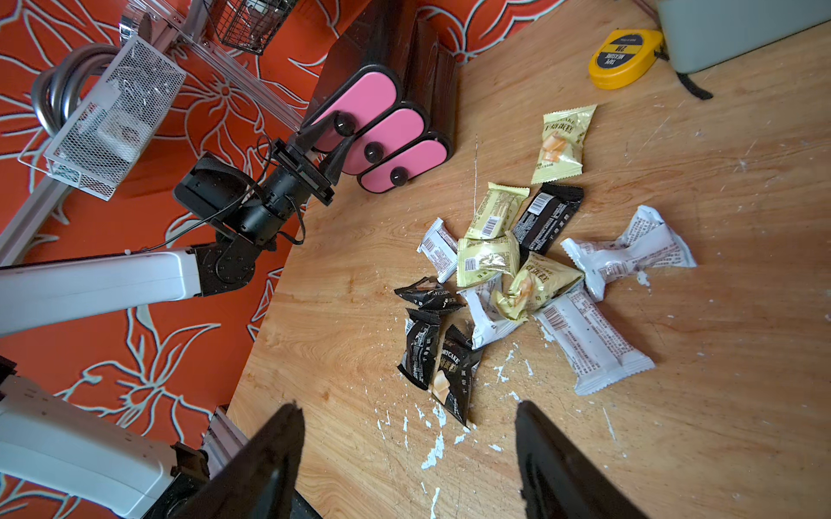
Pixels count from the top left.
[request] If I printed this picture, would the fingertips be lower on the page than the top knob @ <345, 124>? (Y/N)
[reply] Y
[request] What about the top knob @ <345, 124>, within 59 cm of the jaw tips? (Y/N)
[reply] Y
